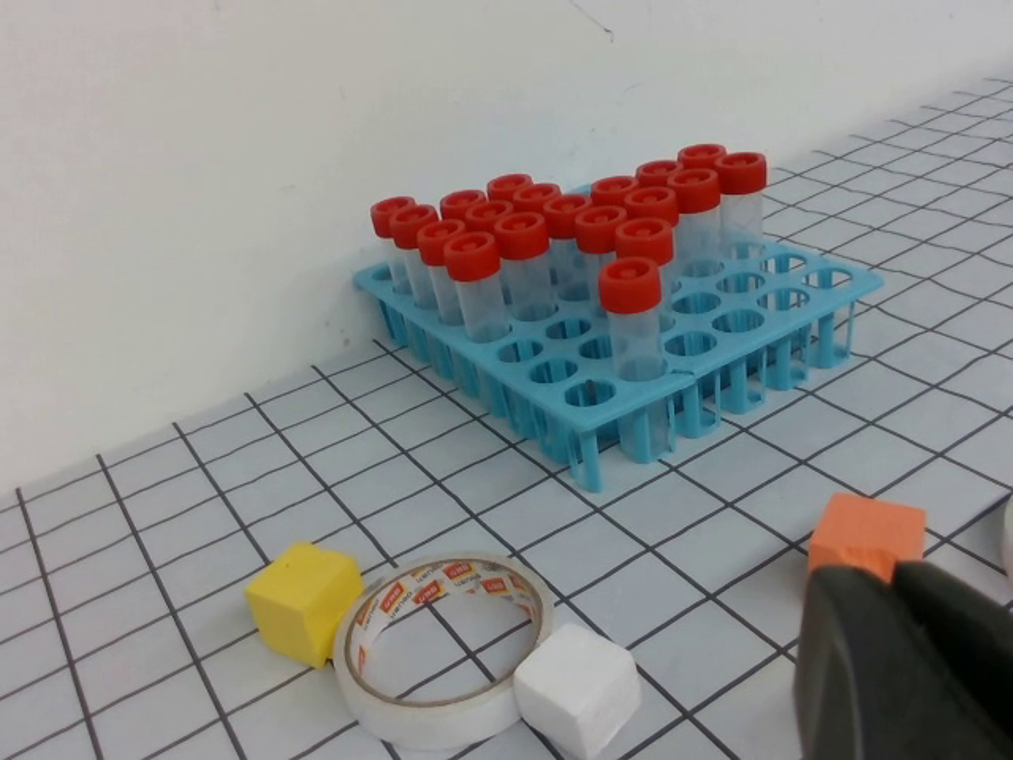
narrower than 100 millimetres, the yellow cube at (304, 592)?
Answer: yes
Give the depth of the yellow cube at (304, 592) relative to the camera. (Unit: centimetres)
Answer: 40.1 centimetres
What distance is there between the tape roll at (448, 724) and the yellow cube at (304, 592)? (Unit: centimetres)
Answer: 8.6 centimetres
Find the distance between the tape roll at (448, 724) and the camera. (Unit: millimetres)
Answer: 358 millimetres
